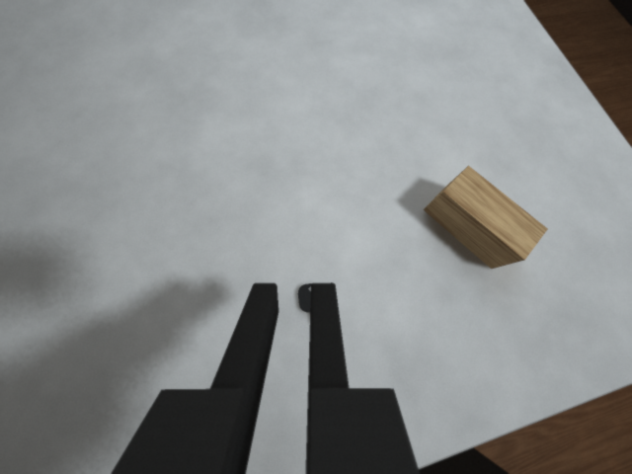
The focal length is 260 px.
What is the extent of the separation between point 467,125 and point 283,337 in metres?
0.276

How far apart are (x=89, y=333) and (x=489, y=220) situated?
0.311 metres

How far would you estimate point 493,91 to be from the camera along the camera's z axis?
29.0 cm

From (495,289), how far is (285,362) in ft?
0.600

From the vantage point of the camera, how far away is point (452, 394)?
194 millimetres

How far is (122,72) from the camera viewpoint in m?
0.266

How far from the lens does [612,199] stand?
25.6 cm

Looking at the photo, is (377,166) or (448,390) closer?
(448,390)

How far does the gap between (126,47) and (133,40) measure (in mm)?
12

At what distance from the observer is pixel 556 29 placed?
4.885 feet

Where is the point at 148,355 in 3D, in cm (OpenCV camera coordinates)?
(-12.2, 8.6, 18.9)

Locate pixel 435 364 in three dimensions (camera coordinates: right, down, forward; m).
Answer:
(0.092, 0.098, 0.200)

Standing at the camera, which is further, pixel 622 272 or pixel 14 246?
pixel 622 272

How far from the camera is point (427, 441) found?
184 mm

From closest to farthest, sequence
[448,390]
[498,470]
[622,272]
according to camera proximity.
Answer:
1. [448,390]
2. [622,272]
3. [498,470]

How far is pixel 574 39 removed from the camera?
147.2cm

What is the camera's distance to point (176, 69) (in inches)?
10.69
